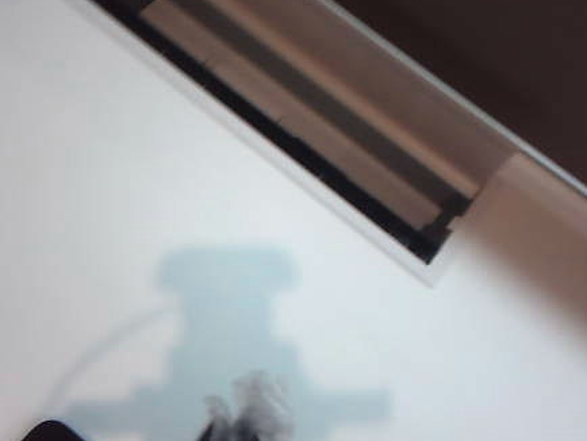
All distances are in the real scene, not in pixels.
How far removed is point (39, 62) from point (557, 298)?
45.2 centimetres

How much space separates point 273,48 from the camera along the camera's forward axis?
20.98 inches

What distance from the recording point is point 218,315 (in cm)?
44.1

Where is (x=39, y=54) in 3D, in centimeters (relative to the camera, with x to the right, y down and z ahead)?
(-20.4, -13.3, 48.9)

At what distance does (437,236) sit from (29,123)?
1.081 feet

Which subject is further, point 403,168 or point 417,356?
point 403,168

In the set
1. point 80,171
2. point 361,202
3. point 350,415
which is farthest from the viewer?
point 361,202

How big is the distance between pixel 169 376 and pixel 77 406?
6.0cm

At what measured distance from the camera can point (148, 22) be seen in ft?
1.70

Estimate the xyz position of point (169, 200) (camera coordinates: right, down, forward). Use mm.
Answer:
(-94, -15, 465)

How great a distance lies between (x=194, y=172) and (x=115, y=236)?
0.08 m

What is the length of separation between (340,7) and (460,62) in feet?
0.35

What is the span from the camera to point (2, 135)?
18.11 inches

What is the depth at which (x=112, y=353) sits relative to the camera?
42.0cm

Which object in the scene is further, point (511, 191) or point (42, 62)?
point (511, 191)

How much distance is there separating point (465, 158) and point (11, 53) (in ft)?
1.24

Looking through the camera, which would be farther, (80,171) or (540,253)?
(540,253)

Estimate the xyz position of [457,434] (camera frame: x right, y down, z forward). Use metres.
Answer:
(0.115, 0.149, 0.441)

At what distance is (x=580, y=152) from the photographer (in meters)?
0.48

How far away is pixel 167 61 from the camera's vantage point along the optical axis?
508mm

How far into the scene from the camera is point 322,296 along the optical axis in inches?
18.07

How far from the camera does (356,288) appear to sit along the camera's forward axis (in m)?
0.47

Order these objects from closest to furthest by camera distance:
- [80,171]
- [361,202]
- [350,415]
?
[350,415], [80,171], [361,202]
